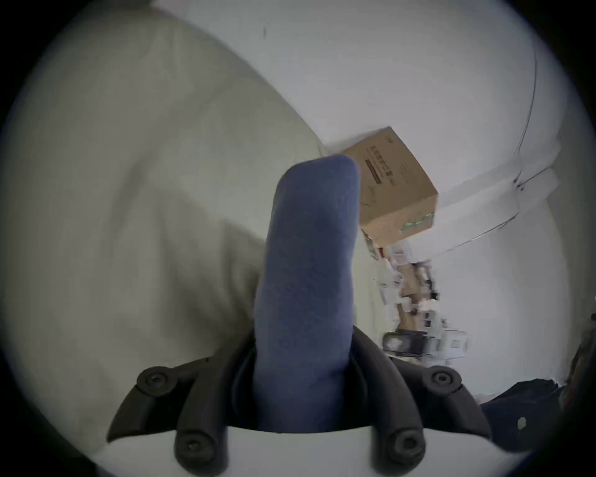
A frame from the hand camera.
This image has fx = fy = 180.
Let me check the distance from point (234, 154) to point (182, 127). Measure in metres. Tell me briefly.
That's roughly 0.099 m.
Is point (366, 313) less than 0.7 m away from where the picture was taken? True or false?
True
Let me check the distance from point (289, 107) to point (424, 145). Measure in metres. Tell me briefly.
Straight line: 0.999 m.
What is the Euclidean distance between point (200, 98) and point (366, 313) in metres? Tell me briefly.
~0.718 m
